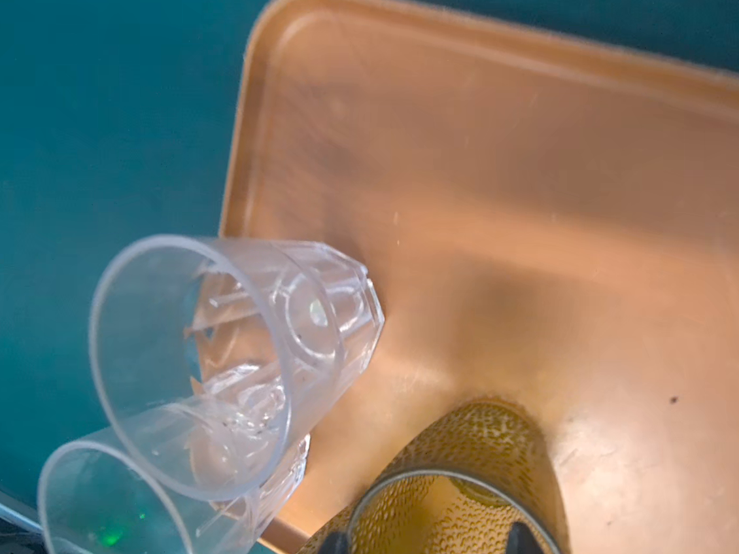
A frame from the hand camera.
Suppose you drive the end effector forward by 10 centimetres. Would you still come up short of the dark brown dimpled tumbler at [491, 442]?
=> No.
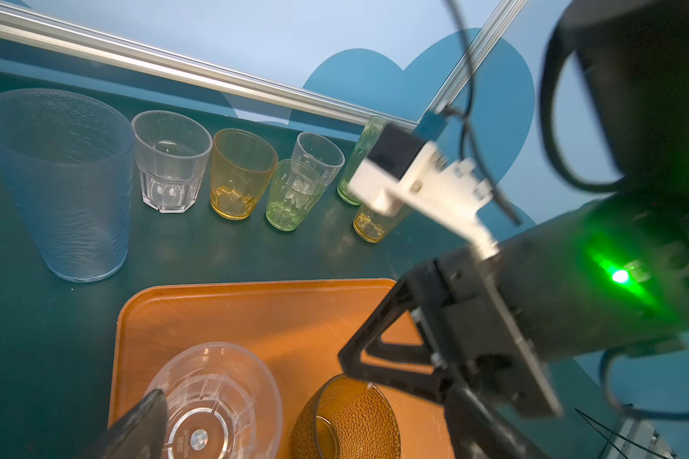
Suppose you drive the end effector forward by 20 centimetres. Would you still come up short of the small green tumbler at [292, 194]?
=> Yes.
